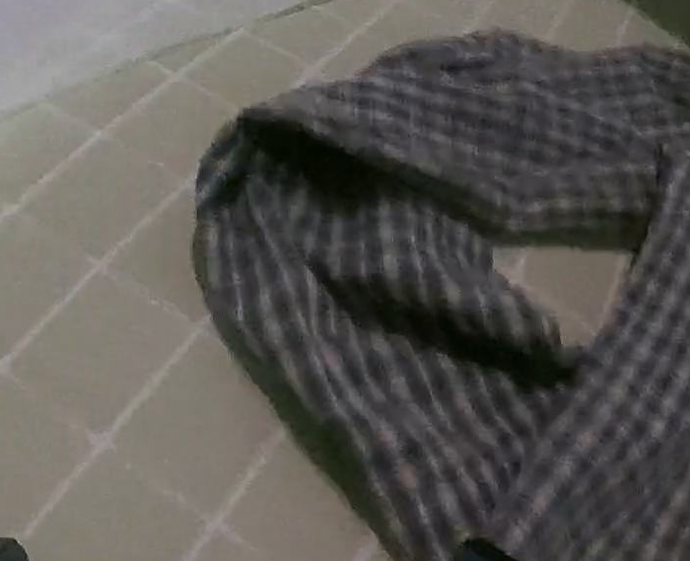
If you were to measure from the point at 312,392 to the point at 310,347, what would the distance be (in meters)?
0.014

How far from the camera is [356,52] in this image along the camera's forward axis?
32.2 cm

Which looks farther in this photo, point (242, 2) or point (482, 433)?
point (242, 2)

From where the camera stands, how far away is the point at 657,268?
0.879ft

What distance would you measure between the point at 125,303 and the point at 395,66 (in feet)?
0.482

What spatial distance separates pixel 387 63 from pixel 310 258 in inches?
4.14

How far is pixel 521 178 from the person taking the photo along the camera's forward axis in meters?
0.290

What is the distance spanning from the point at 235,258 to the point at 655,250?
0.536 ft

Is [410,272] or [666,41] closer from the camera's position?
[410,272]

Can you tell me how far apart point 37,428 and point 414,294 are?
0.119 metres

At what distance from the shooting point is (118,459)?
0.190m

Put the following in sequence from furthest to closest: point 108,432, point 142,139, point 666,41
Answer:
point 666,41 → point 142,139 → point 108,432

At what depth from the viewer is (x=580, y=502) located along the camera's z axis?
8.19 inches

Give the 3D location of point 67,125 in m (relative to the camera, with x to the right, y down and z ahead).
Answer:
(-0.099, -0.058, 0.252)

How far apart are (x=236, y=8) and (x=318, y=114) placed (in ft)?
0.329

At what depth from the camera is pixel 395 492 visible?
0.196 metres

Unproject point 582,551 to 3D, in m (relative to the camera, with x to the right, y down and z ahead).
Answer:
(0.071, 0.077, 0.199)

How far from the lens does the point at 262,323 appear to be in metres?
0.217

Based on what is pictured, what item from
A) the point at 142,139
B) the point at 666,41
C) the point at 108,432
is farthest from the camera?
the point at 666,41

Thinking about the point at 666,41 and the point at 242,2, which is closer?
the point at 242,2

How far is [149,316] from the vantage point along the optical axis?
21.8cm

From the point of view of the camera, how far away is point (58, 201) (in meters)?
0.233

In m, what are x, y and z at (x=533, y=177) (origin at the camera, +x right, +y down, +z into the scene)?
(0.077, -0.042, 0.292)
